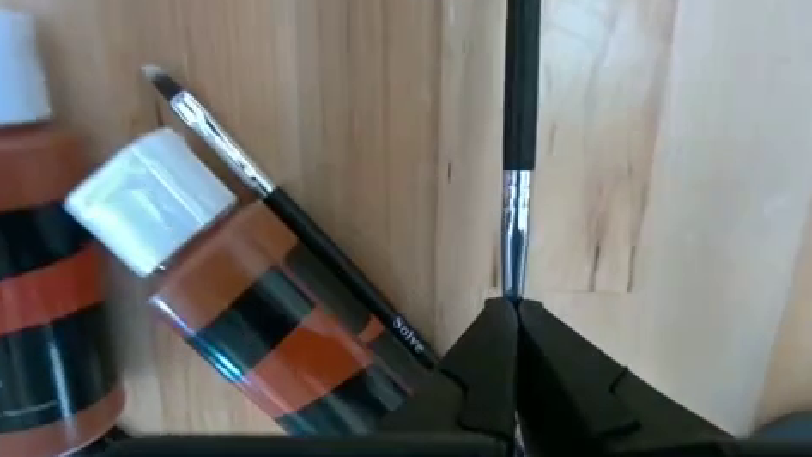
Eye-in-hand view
spatial distance the white cap near (x=150, y=198) to the brown bottle near (x=6, y=256) - 3.2 cm
gripper opening for the white cap near (x=150, y=198) - 2.5 cm
distance camera to the white cap near (x=150, y=198) - 11.3 cm
